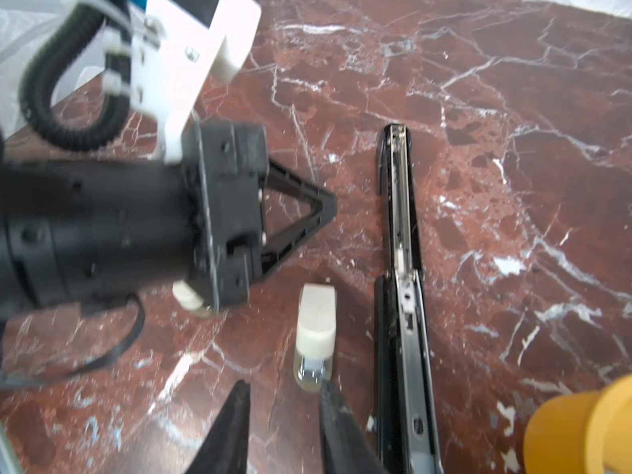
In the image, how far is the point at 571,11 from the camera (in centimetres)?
38.4

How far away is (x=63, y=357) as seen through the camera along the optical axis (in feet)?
0.648

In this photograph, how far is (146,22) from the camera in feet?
0.345

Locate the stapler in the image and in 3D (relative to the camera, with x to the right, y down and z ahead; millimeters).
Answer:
(402, 212), at (66, -18, 226)

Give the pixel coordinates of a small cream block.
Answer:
(316,317)

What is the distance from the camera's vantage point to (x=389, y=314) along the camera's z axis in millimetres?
198

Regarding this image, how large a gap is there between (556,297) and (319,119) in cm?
25.6

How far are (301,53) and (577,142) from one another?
0.313 metres

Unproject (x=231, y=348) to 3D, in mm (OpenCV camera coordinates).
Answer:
(-66, 81, 204)

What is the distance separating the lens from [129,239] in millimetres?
94

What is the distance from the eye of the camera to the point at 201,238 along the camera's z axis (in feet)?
0.327

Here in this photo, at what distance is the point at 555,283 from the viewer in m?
0.230

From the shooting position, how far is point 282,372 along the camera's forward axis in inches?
7.79

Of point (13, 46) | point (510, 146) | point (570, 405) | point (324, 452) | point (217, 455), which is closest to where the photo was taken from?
point (217, 455)

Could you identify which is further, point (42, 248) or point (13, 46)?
point (13, 46)

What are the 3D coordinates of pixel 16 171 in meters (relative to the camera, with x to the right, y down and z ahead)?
(-0.092, -0.019, 0.071)

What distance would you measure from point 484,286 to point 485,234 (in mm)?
44

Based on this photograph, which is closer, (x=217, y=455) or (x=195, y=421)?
(x=217, y=455)
